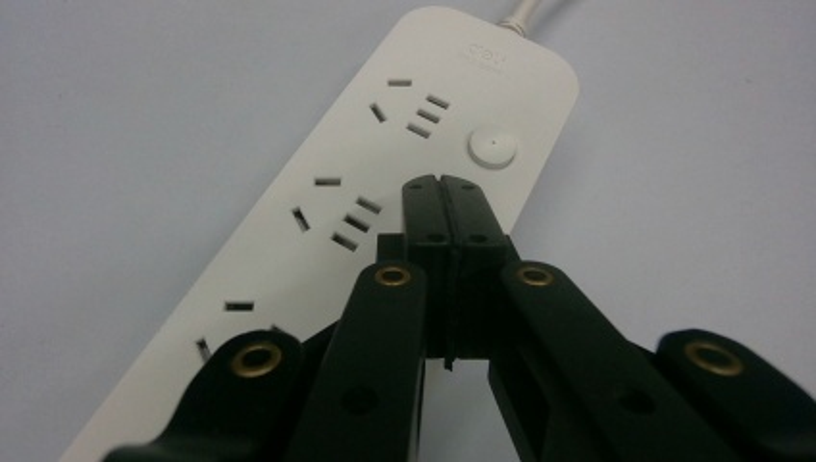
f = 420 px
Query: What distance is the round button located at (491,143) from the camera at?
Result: ~126mm
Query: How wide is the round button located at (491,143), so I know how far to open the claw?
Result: ~14mm
